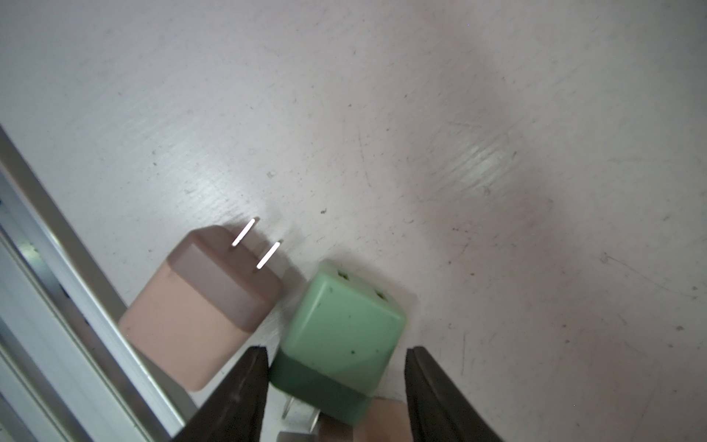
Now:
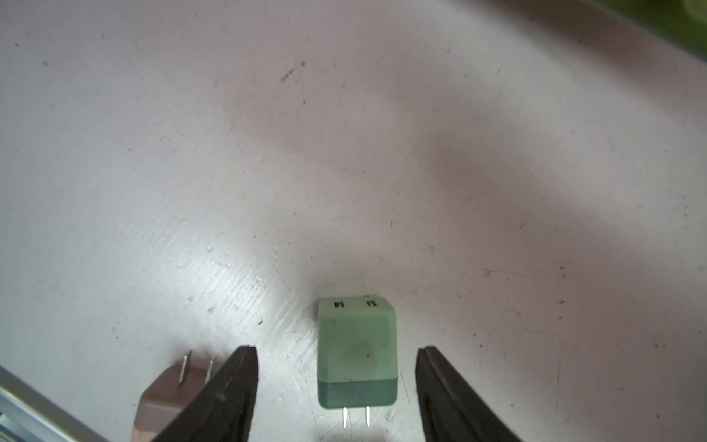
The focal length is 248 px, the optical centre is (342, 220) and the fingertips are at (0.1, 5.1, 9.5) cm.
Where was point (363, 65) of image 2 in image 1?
out of view
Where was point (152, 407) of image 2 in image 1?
[197, 252]
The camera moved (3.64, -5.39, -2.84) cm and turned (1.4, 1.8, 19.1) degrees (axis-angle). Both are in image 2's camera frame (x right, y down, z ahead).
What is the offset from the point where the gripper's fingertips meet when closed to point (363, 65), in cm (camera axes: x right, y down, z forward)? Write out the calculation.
Match in image 1: out of view, so can't triangulate
Depth ≈ 14.6 cm
Right of the camera ≈ 1.2 cm
Down from the camera ≈ -8.6 cm
From the fingertips = (right, down, depth) - fingertips = (1.2, -8.6, 14.6) - (0.1, 5.1, 9.5) = (1.1, -13.7, 5.1) cm
Is that point where the fingertips would close? no
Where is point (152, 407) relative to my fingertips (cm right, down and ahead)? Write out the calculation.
Match in image 1: (197, 252)
Lens distortion: small, but non-square pixels can throw off triangulation
Depth ≈ 11.6 cm
Right of the camera ≈ -8.9 cm
Down from the camera ≈ 8.2 cm
From the fingertips = (right, down, depth) - fingertips = (-8.9, 8.2, 11.6) - (0.1, 5.1, 9.5) = (-9.0, 3.1, 2.1) cm
Is that point where the fingertips would close? no
